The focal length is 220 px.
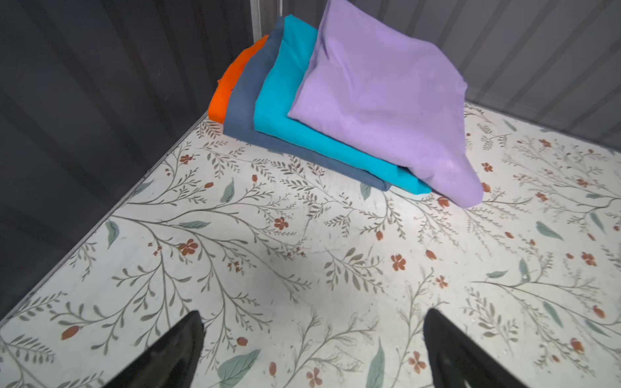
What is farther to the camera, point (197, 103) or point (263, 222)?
point (197, 103)

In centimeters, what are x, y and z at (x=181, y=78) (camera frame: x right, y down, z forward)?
(-17.9, -15.0, 31.3)

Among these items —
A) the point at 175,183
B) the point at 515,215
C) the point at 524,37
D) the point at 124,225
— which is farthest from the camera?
the point at 524,37

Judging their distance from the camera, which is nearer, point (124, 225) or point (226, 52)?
point (124, 225)

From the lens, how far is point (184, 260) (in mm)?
207

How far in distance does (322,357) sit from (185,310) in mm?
119

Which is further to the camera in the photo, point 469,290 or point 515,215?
point 515,215

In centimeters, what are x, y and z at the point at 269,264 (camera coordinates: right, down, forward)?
(-3.9, 6.3, 21.4)

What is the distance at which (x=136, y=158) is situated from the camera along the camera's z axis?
0.284m

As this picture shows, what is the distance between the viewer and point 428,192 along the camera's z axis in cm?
27.5

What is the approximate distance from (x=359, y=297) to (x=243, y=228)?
13.0cm

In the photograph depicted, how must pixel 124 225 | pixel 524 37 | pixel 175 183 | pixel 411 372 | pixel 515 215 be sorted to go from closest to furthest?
pixel 411 372 → pixel 124 225 → pixel 175 183 → pixel 515 215 → pixel 524 37

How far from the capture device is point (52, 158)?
0.669 ft

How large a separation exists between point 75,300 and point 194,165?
0.149 meters

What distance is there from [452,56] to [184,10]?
1.415ft

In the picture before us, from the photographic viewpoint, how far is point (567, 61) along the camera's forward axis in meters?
0.351

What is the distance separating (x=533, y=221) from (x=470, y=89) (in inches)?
10.61

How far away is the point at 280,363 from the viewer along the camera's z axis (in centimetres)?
17.4

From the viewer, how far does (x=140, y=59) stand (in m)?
0.251

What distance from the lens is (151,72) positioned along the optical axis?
26.8 centimetres

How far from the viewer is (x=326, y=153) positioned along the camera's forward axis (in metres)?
0.244

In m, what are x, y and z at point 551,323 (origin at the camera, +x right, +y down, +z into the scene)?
(0.235, 0.118, 0.213)

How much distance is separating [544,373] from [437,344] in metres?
0.210
